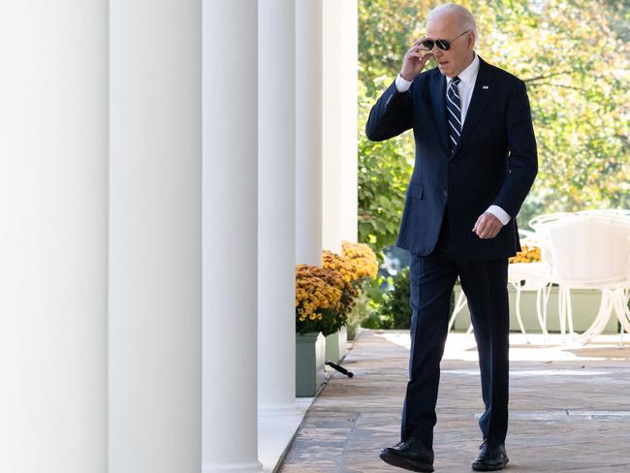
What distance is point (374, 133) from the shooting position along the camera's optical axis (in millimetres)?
7781

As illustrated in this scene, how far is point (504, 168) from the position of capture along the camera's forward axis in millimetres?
7795

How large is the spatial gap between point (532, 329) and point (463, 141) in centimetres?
1530

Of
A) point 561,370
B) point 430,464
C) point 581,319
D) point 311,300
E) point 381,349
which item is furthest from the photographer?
point 581,319

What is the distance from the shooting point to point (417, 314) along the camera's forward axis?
7.65m

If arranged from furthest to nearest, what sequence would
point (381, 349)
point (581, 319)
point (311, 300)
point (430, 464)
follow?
point (581, 319) > point (381, 349) > point (311, 300) > point (430, 464)

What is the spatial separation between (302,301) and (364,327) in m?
14.0

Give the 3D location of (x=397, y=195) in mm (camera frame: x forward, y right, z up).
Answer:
(26048, 1106, 550)

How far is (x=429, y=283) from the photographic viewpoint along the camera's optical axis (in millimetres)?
7630

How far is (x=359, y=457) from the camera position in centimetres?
841

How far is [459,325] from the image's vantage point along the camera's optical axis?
23.4 metres

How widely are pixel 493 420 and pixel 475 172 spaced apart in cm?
99

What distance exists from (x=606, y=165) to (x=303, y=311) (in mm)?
25827

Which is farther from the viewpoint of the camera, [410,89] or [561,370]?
[561,370]

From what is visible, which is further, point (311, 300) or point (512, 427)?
point (311, 300)

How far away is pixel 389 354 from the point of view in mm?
17339

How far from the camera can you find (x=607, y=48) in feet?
119

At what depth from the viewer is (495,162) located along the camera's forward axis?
7.71 metres

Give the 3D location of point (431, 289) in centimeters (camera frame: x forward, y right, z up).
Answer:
(761, 46, -21)

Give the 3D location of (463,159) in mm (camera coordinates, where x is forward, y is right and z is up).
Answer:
(7591, 579, 300)

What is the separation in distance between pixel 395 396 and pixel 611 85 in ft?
80.6

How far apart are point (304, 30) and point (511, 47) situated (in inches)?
907

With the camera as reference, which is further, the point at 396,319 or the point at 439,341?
the point at 396,319
